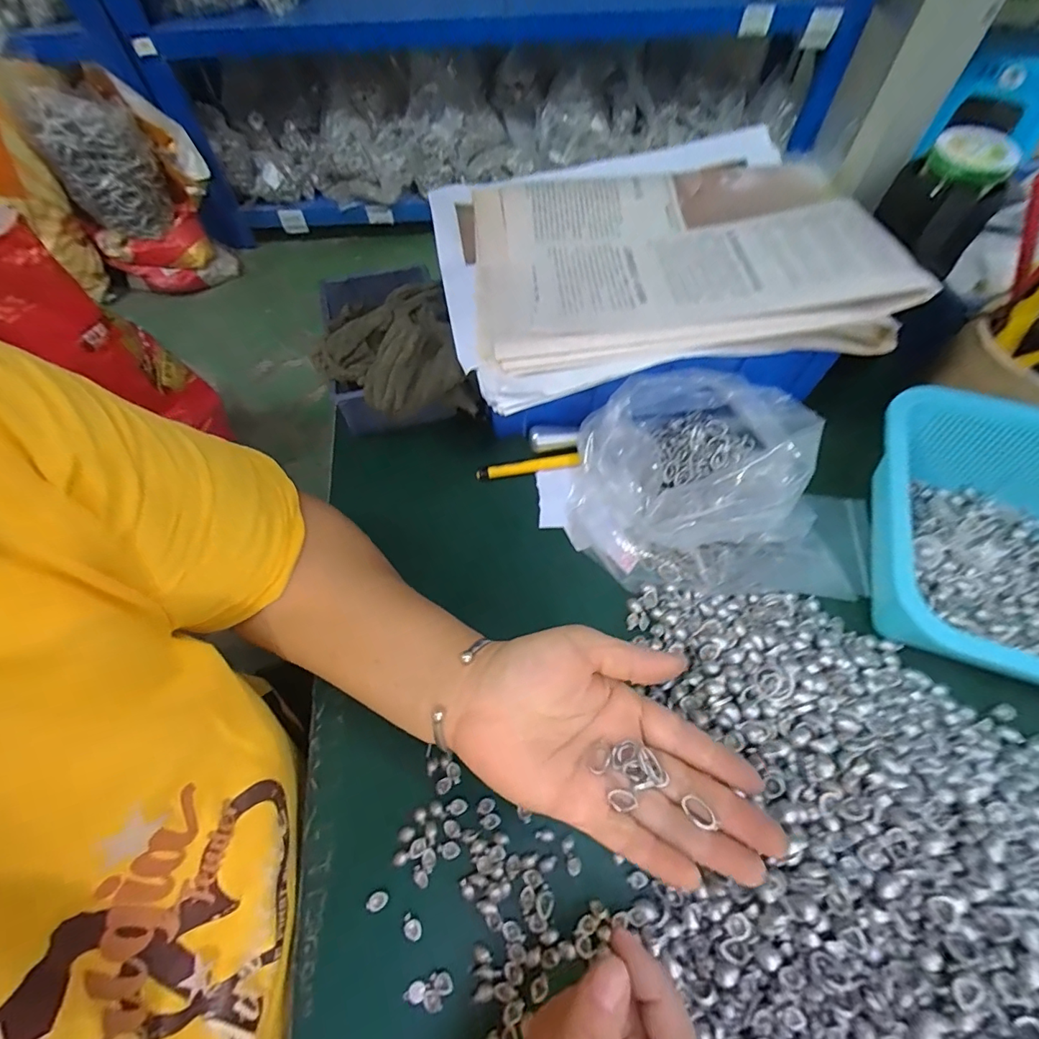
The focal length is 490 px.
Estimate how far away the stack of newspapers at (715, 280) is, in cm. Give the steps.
Opposite edges: (457, 358), (938, 279)
Real size ≈ 36.0 cm
Size in the image = √((938 − 457)² + (358 − 279)²) = 487 px
Distance from the camera = focal length × real size / size in the image = 490 × 36.0 / 487 = 36.2 cm
